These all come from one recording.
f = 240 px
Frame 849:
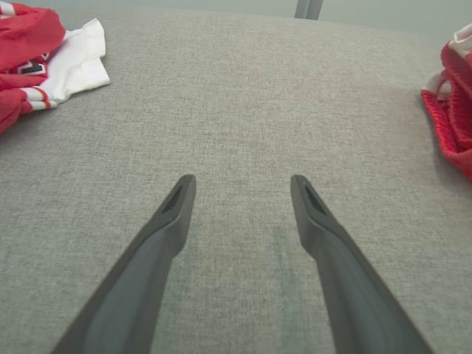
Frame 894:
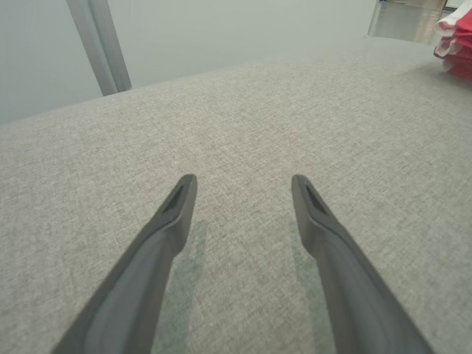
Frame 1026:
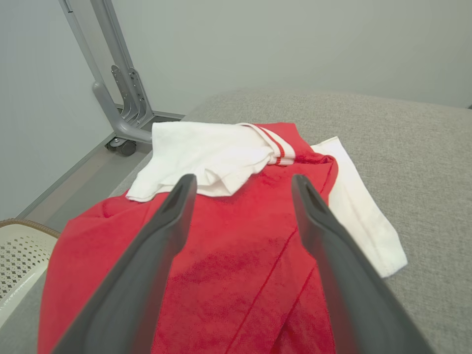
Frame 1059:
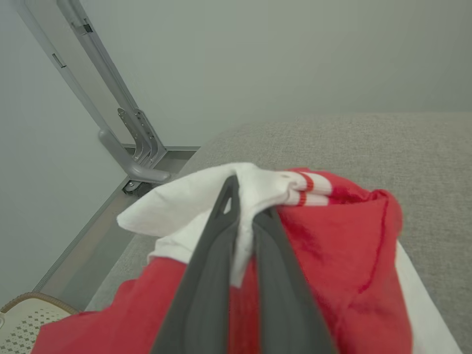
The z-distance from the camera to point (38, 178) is 57.4 centimeters.
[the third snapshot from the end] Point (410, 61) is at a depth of 31.5 centimeters.
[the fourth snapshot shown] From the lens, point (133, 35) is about 59.4 centimeters away.
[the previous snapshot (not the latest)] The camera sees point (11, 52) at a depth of 51.1 centimeters.
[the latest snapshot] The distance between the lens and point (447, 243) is 14.5 centimeters.
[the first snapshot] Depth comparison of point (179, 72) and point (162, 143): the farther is point (179, 72).
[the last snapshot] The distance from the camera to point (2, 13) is 47.9 centimeters.
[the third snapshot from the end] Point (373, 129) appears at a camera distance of 18.2 centimeters.
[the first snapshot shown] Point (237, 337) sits 10.5 centimeters from the camera.
